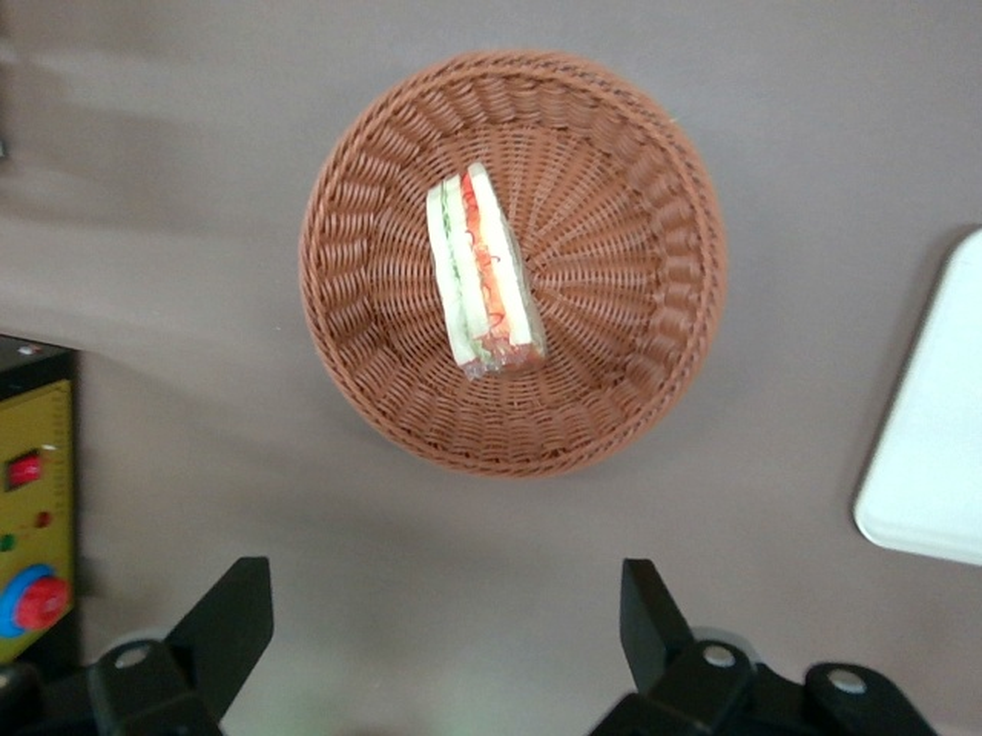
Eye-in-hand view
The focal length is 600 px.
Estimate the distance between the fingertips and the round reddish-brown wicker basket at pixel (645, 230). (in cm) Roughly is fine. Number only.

34

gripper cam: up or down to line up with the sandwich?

up

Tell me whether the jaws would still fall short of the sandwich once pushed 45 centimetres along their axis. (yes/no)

No.

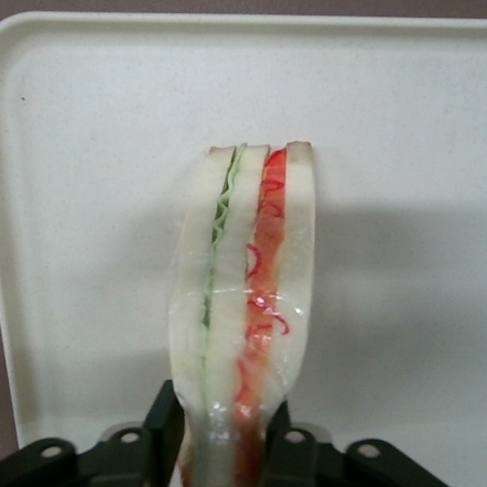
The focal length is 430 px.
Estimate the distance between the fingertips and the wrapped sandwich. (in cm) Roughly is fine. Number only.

4

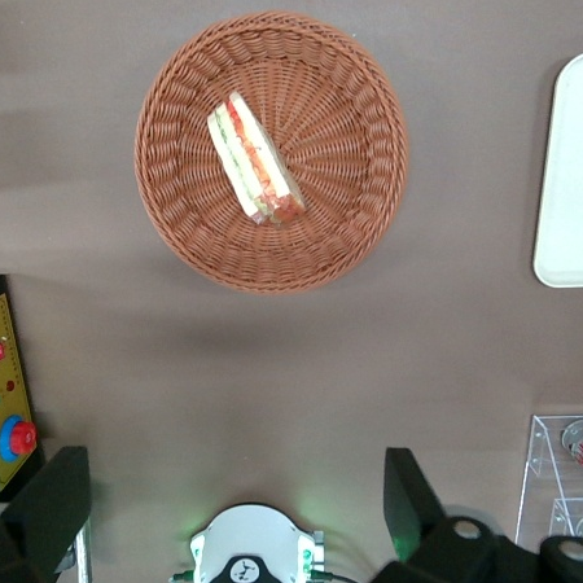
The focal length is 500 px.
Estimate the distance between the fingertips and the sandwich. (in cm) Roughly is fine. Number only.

38

